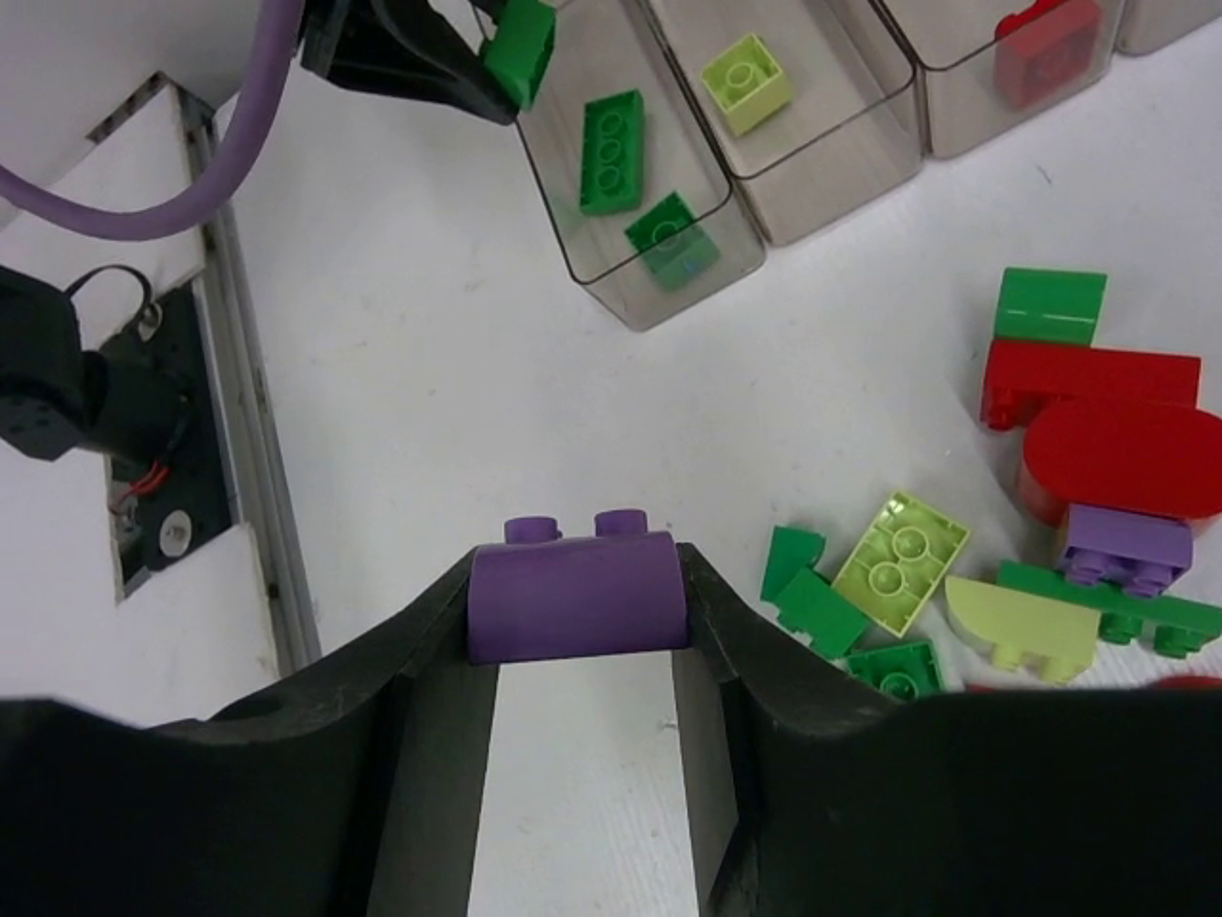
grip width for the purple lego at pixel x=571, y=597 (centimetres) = 1.9
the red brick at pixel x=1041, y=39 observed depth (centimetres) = 27.6
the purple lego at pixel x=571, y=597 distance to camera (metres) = 0.115
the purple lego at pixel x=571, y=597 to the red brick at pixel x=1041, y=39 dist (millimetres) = 291
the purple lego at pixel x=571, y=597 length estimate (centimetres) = 3.3
